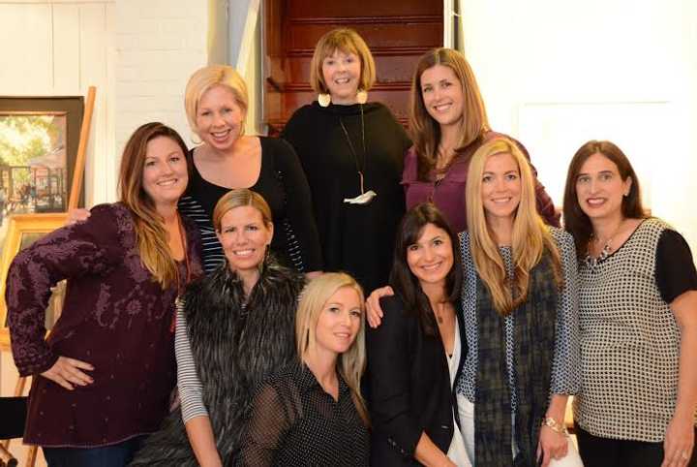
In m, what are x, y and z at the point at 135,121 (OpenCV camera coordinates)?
(-1.03, -0.54, 3.85)

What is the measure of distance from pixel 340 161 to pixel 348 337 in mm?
793

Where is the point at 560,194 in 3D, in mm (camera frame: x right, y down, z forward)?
(1130, -209, 4258)

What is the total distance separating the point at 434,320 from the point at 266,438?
57cm

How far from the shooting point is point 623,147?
4.15 m

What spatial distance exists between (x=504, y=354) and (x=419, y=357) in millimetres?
240

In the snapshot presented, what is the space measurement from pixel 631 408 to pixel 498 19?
2.58 m

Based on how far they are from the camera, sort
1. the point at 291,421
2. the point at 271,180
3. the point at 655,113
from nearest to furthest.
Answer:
the point at 291,421, the point at 271,180, the point at 655,113

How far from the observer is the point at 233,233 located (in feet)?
7.62

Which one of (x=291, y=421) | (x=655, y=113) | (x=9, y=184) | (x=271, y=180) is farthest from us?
(x=9, y=184)

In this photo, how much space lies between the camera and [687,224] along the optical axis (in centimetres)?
415

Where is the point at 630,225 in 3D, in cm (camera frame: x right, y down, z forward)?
(83, -2, 234)

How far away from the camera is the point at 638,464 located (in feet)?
7.31

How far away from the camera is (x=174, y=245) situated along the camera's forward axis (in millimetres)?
2387

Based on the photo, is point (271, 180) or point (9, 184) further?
point (9, 184)

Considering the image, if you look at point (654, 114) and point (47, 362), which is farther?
point (654, 114)

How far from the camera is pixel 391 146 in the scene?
2.89 m

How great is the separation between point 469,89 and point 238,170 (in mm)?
804

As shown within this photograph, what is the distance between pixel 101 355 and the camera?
7.27 ft

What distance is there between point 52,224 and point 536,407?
11.1ft

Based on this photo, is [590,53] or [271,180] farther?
[590,53]

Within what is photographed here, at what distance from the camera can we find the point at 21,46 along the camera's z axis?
5191mm

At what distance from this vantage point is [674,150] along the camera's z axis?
4141 millimetres
